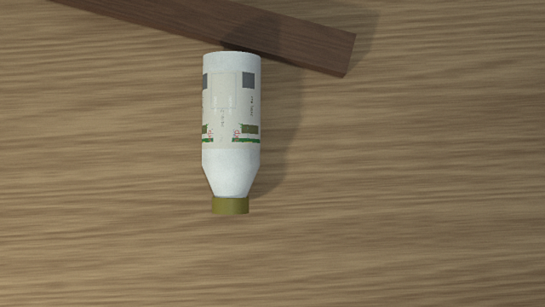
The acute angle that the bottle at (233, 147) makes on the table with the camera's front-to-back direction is 3°.
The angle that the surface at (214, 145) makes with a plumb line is 60°.
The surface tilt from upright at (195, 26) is 90°.
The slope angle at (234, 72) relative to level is 10°.
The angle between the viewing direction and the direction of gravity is 2°.
